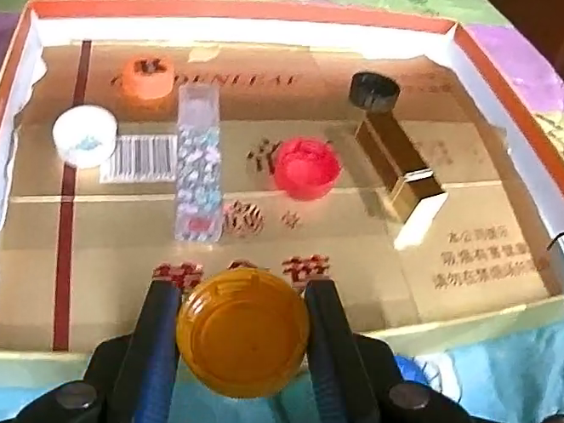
### If the orange cap @ (145, 76) is tapped gently on its right side as the camera sees it, so it shifts a bit, are the orange round lid and the orange cap @ (145, 76) further apart or closer together afterwards?
Further apart.

### Should a person facing the camera turn right to look at the black cap @ (375, 90)?
No.

### Dragging both straight at the camera, does the black cap @ (375, 90) reach it after the orange round lid?
Yes.

### If the orange round lid and the red cap @ (305, 166) were towed in a line straight toward the camera, would the red cap @ (305, 166) be in front?
No.

### Which side of the orange round lid needs a block so the white cap @ (85, 136) can't slide sideways into it, left or right, from the camera's view?
Left.

### Suppose you tipped the photo onto its side so its top edge faced right. Which of the orange round lid or the red cap @ (305, 166) would sit nearer the left edge?
The orange round lid.

